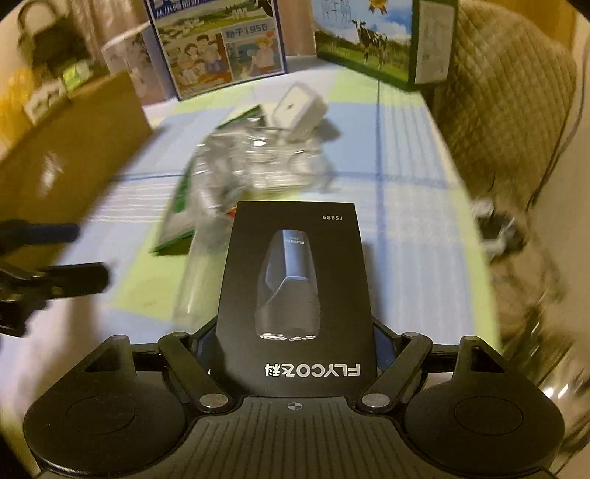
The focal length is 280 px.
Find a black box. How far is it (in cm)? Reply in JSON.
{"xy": [294, 331], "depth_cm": 11.5}
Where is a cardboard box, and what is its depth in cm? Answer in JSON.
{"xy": [400, 44], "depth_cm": 30.6}
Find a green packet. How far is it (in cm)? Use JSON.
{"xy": [183, 213], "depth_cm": 22.4}
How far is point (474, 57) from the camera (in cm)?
37.4
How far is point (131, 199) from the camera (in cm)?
29.3
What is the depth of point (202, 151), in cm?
24.7
